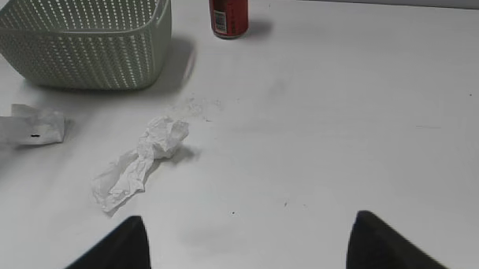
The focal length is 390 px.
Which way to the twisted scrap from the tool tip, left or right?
Left.

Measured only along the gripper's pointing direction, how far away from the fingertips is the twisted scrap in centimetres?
28.0 centimeters.

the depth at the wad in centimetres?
44.0 centimeters.

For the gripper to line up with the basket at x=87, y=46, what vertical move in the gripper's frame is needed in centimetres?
1.6 centimeters up.

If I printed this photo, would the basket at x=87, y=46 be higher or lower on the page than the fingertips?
Higher.

